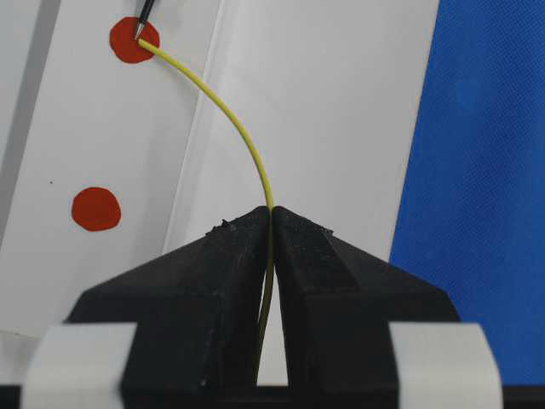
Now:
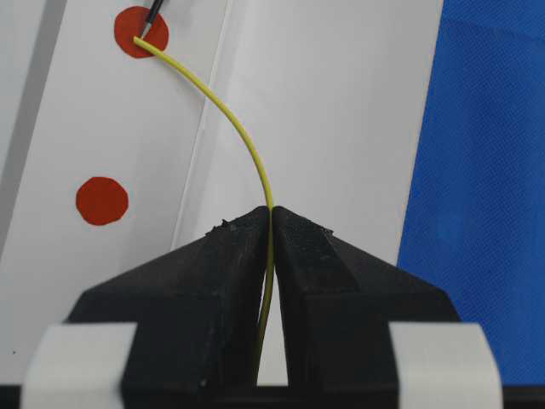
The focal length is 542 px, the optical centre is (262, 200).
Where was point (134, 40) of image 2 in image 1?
out of view
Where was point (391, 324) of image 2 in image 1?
on the gripper
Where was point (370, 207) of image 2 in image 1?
[388, 66]
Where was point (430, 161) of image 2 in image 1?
[445, 27]
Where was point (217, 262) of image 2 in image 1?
on the gripper
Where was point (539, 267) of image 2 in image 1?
out of view
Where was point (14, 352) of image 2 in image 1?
[51, 183]
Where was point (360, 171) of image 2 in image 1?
[378, 32]
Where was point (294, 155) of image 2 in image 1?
[315, 14]
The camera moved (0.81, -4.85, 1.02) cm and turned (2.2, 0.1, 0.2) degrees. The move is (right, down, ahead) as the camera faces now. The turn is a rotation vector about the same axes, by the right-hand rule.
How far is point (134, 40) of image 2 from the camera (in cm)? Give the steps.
In image 1: out of view, so can't triangulate
Depth ≈ 18.4 cm
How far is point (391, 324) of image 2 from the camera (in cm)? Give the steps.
In image 1: it moves with the camera, so can't triangulate
Depth ≈ 7.0 cm
